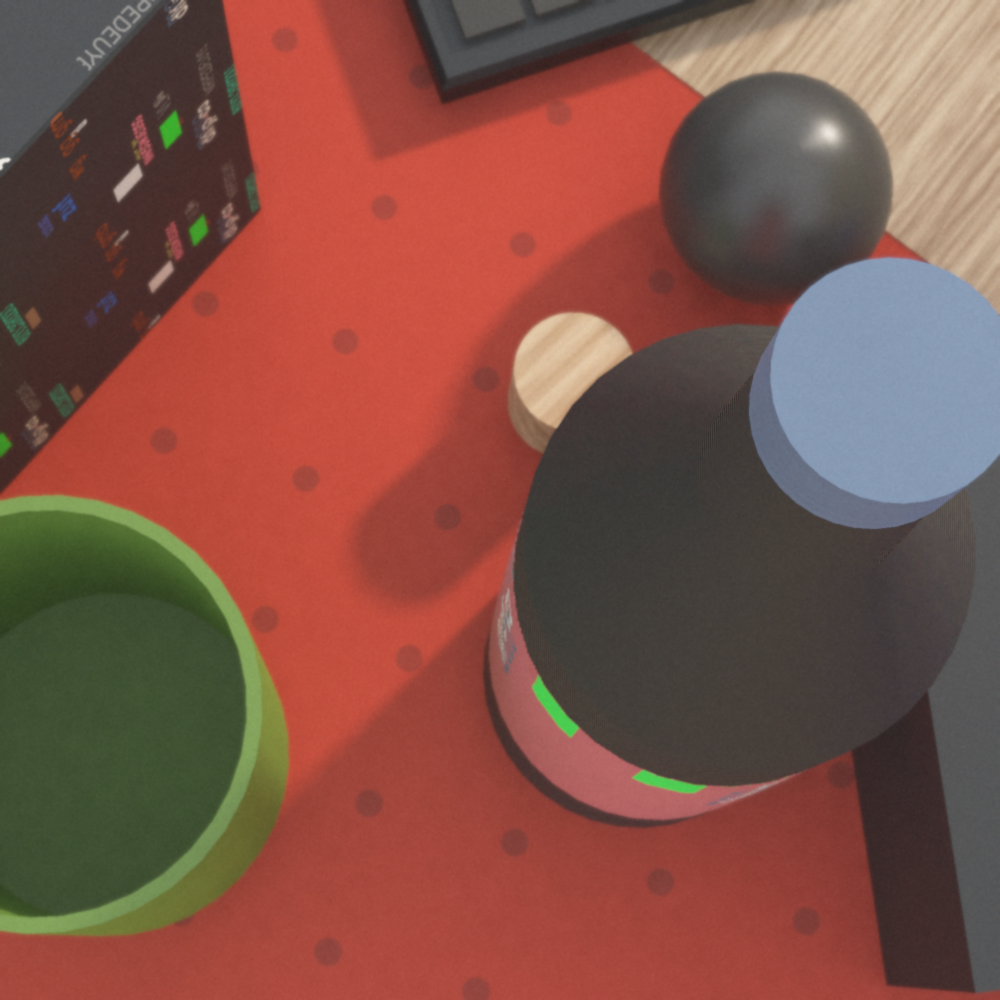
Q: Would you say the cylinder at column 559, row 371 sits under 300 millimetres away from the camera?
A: Nope.
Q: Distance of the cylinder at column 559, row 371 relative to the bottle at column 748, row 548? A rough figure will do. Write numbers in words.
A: Two hundred thirty-three millimetres.
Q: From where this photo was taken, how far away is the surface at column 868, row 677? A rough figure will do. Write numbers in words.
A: Three hundred sixty-three millimetres.
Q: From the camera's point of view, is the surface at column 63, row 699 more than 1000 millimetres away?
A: Nope.
